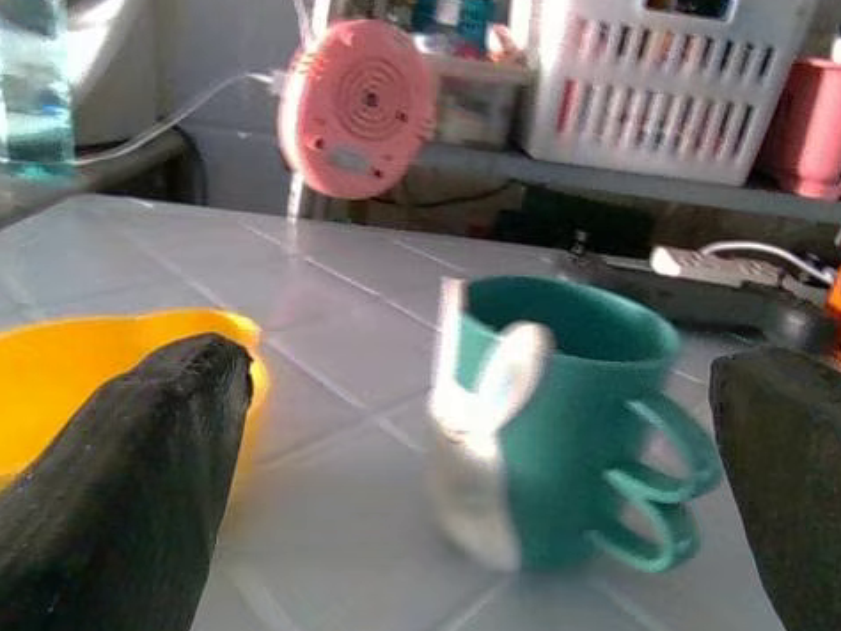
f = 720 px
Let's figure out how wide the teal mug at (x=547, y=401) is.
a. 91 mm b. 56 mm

a.

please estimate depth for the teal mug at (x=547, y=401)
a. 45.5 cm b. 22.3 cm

b.

